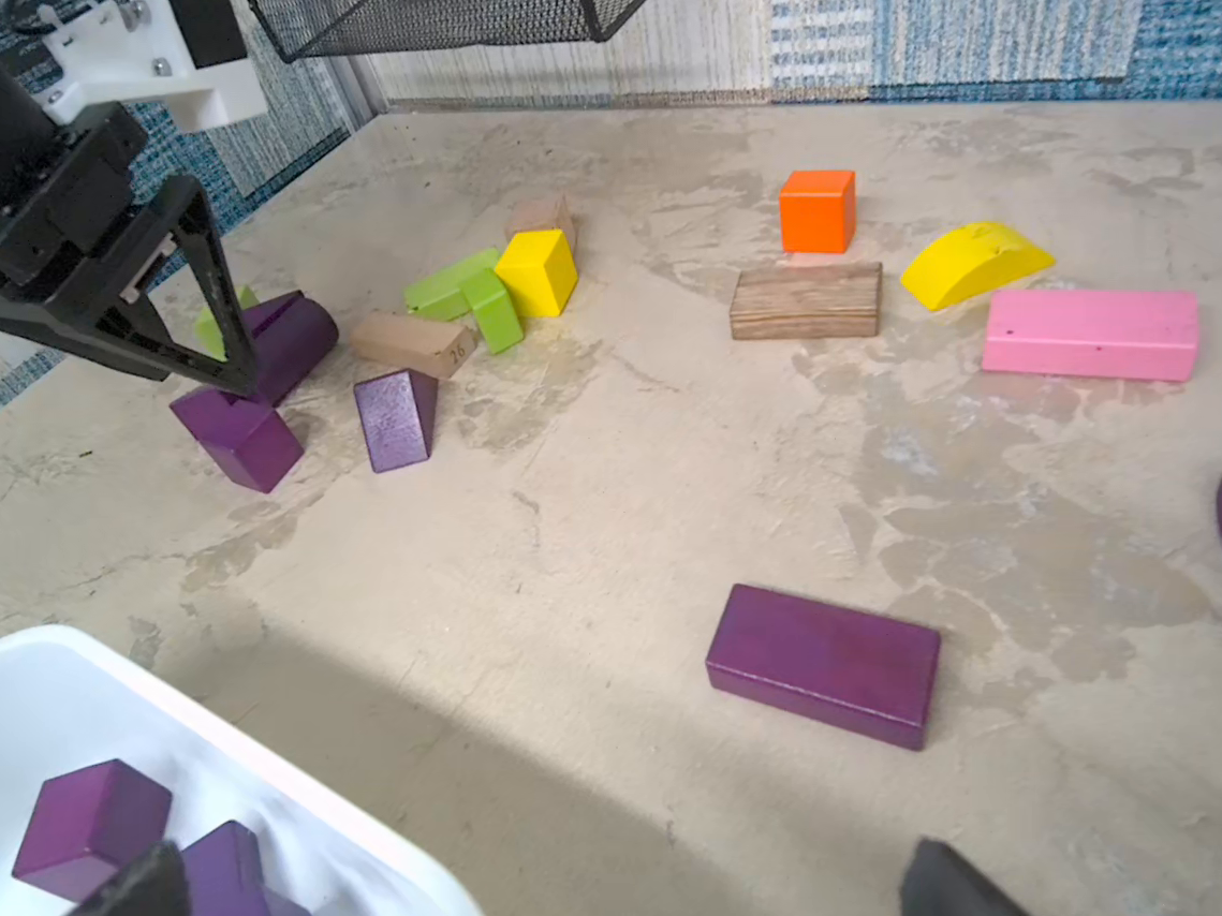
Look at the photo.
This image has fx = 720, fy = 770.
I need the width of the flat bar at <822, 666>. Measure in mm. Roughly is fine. 32 mm
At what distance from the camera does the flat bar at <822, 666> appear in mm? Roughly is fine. 204 mm
